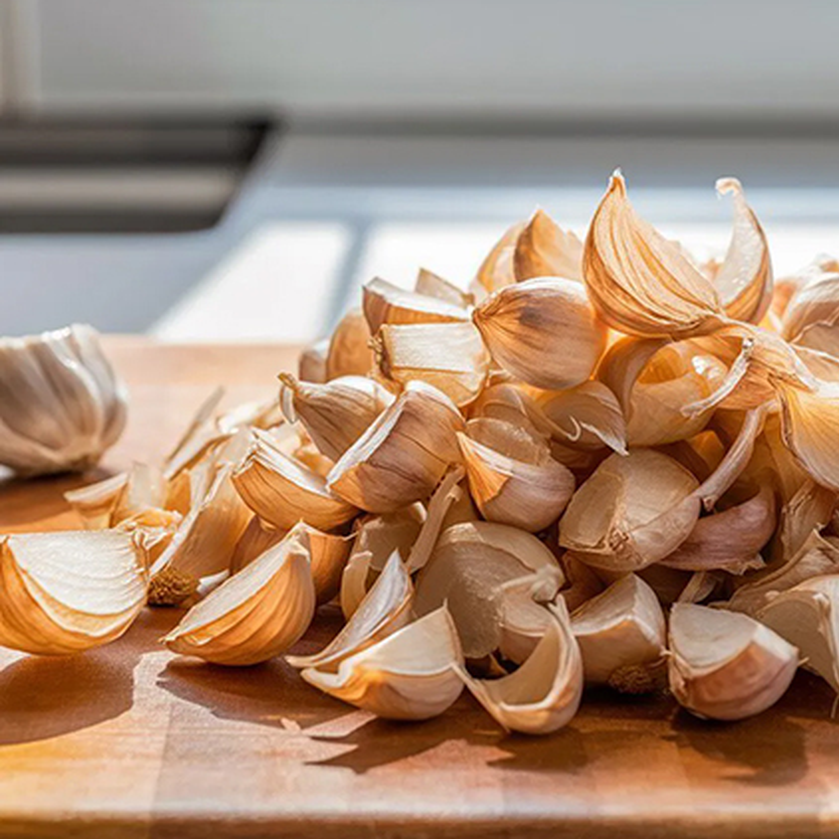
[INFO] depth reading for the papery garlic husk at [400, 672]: 0.474 metres.
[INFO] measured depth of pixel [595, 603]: 0.503 metres.
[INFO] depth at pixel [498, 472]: 0.501 metres.
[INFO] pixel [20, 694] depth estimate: 0.498 metres.
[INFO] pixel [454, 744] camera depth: 0.472 metres.
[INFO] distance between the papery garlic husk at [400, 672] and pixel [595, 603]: 0.048 metres.
